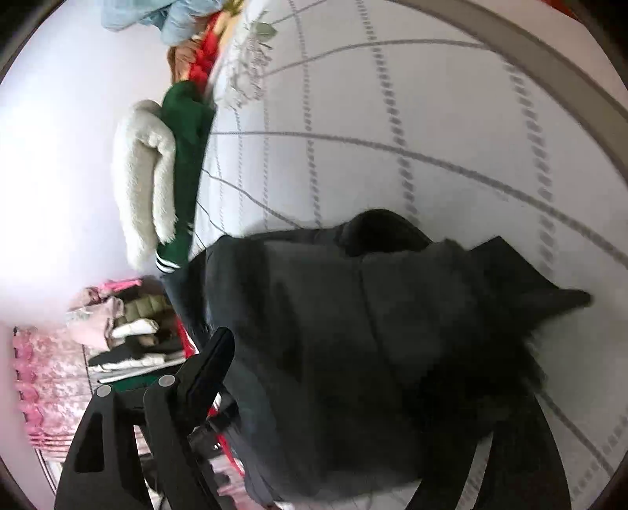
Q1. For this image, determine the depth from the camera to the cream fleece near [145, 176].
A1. 285 millimeters

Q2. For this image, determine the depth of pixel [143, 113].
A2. 223 millimeters

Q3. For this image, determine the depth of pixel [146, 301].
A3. 1453 millimeters

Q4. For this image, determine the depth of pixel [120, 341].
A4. 1287 millimeters

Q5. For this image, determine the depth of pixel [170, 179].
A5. 308 millimeters

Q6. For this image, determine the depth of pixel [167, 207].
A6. 329 millimeters

